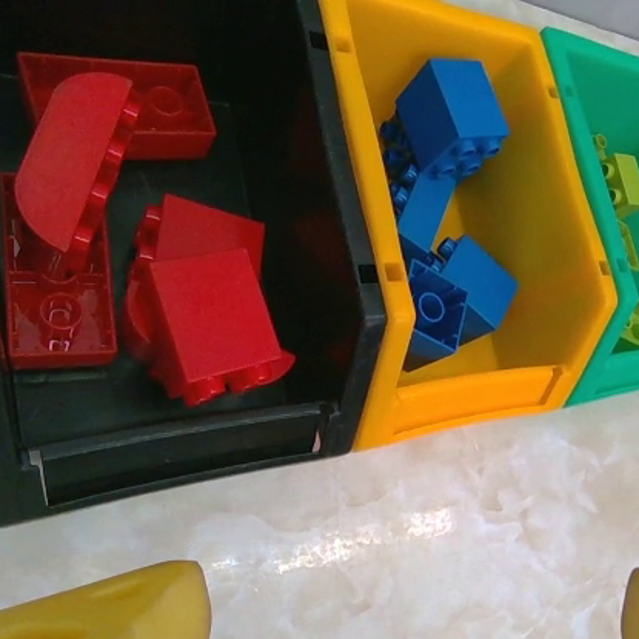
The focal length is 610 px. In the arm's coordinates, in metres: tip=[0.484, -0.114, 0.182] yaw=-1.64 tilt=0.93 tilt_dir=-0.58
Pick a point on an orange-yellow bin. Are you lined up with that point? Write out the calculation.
Orange-yellow bin: pixel (522, 208)
Where the gripper would land if lowered vertically: (176, 582)
Gap right in the picture ≈ 0.129 m
Gap up in the picture ≈ 0.175 m
Picture right, in the arm's axes = (cos(yaw), sin(yaw)) = (cos(-1.64), sin(-1.64)) = (-0.069, -0.998)
Picture up, in the arm's axes = (-sin(yaw), cos(yaw)) = (0.998, -0.069)
Move = gap right * picture right + gap up * picture up = 0.129 * (-0.069, -0.998) + 0.175 * (0.998, -0.069) = (0.166, -0.141) m
Target = tip + move = (0.484, -0.114) + (0.166, -0.141) = (0.650, -0.255) m
Length of the move = sqrt(0.166^2 + (-0.141)^2) = 0.218 m
Lined up (within 0.02 m)? 0.218 >= 0.02, so no
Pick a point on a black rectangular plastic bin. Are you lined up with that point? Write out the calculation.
Black rectangular plastic bin: pixel (160, 442)
Where the gripper would land if lowered vertically: (176, 582)
Gap right in the picture ≈ -0.020 m
Gap up in the picture ≈ 0.043 m
Picture right, in the arm's axes = (cos(yaw), sin(yaw)) = (cos(-1.64), sin(-1.64)) = (-0.069, -0.998)
Picture up, in the arm's axes = (-sin(yaw), cos(yaw)) = (0.998, -0.069)
Move = gap right * picture right + gap up * picture up = -0.020 * (-0.069, -0.998) + 0.043 * (0.998, -0.069) = (0.044, 0.017) m
Target = tip + move = (0.484, -0.114) + (0.044, 0.017) = (0.528, -0.097) m
Length of the move = sqrt(0.044^2 + 0.017^2) = 0.047 m
Lined up (within 0.02 m)? 0.047 >= 0.02, so no
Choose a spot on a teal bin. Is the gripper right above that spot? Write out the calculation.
Teal bin: pixel (628, 99)
Where the gripper would land if lowered vertically: (176, 582)
Gap right in the picture ≈ 0.197 m
Gap up in the picture ≈ 0.261 m
Picture right, in the arm's axes = (cos(yaw), sin(yaw)) = (cos(-1.64), sin(-1.64)) = (-0.069, -0.998)
Picture up, in the arm's axes = (-sin(yaw), cos(yaw)) = (0.998, -0.069)
Move = gap right * picture right + gap up * picture up = 0.197 * (-0.069, -0.998) + 0.261 * (0.998, -0.069) = (0.247, -0.215) m
Target = tip + move = (0.484, -0.114) + (0.247, -0.215) = (0.731, -0.329) m
Length of the move = sqrt(0.247^2 + (-0.215)^2) = 0.327 m
Lined up (within 0.02 m)? 0.327 >= 0.02, so no
